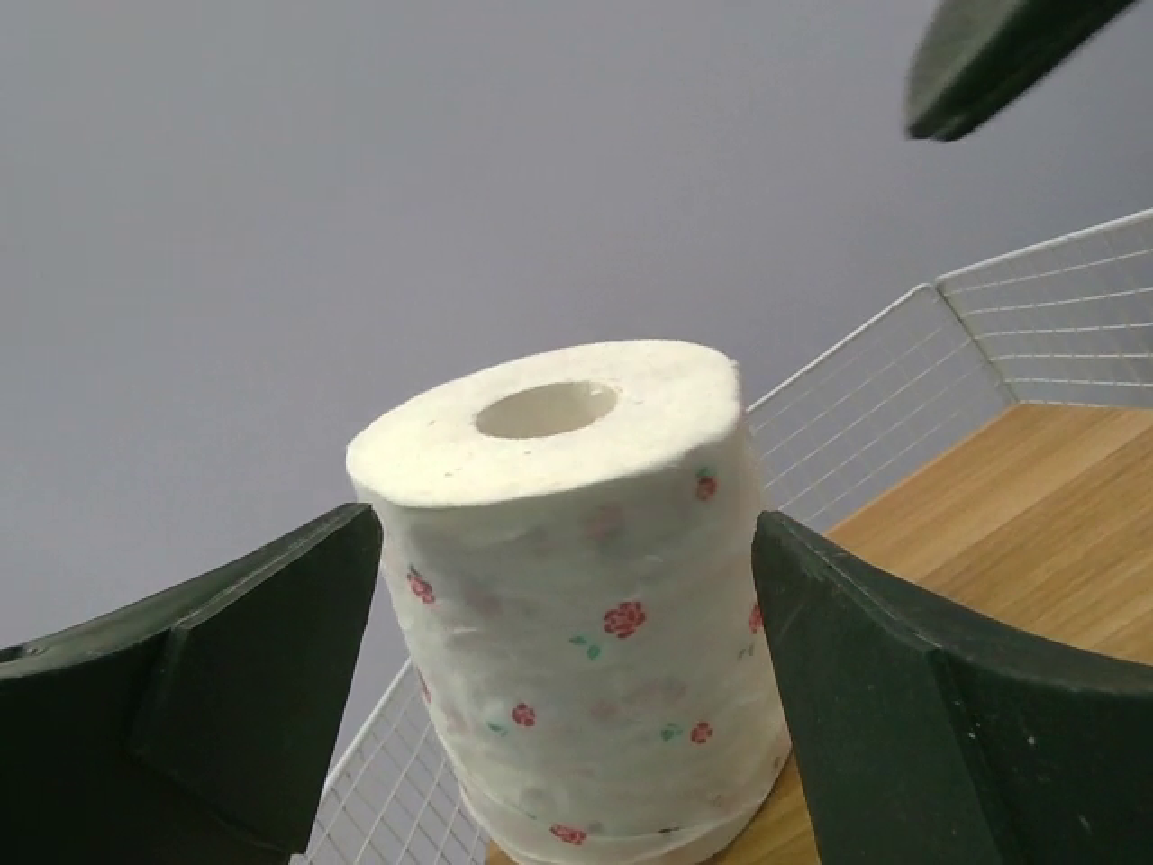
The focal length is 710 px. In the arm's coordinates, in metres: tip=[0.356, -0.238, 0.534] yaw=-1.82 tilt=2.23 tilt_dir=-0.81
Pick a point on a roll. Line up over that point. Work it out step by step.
Roll: at (566, 496)
Spot straight below the gripper: (583, 577)
Gap right in the picture ≈ 0.008 m (as if seen from straight overhead; perspective puts the point's pixel left of the landing spot)
Gap up in the picture ≈ -0.010 m (as if seen from straight overhead; perspective puts the point's pixel above the landing spot)
Picture right, in the arm's axes = (cos(yaw), sin(yaw)) = (cos(-1.82), sin(-1.82)) = (-0.247, -0.969)
Picture up, in the arm's axes = (-sin(yaw), cos(yaw)) = (0.969, -0.247)
Move = gap right × picture right + gap up × picture up = 0.008 × (-0.247, -0.969) + (-0.010) × (0.969, -0.247) = (-0.012, -0.005) m
Goal = tip + move = (0.356, -0.238) + (-0.012, -0.005) = (0.344, -0.243) m
Length of the move = √((-0.012)² + (-0.005)²) = 0.013 m
Lined up before moving (within 0.02 m)? 0.013 < 0.02, so yes
